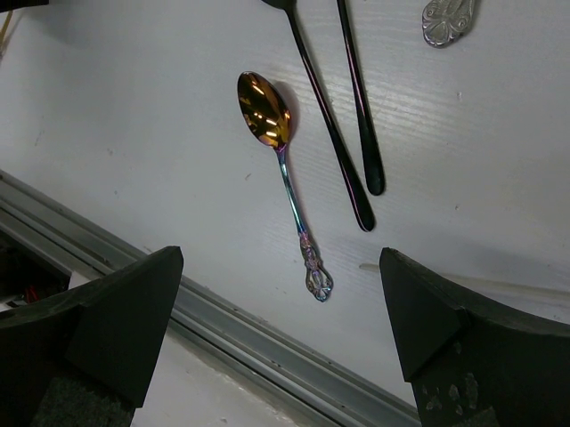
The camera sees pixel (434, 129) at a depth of 7.8 in.
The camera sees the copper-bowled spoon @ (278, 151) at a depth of 9.6 in.
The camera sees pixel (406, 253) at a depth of 8.5 in.
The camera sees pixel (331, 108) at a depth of 8.8 in.
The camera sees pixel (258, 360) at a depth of 12.1 in.
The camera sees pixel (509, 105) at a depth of 7.0 in.
